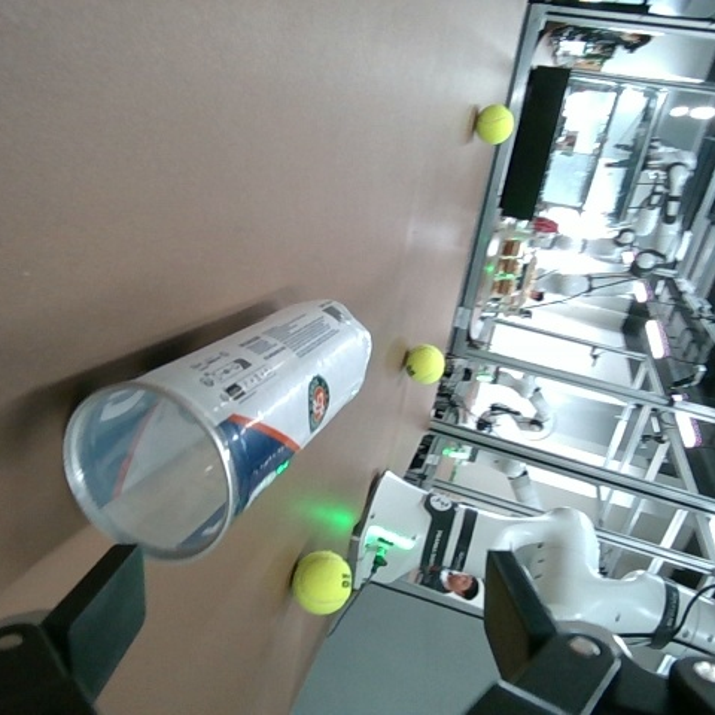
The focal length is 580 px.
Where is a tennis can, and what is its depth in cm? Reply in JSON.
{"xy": [222, 425], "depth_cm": 22.2}
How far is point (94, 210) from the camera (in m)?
0.212
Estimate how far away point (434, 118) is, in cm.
71.5
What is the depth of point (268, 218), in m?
0.353
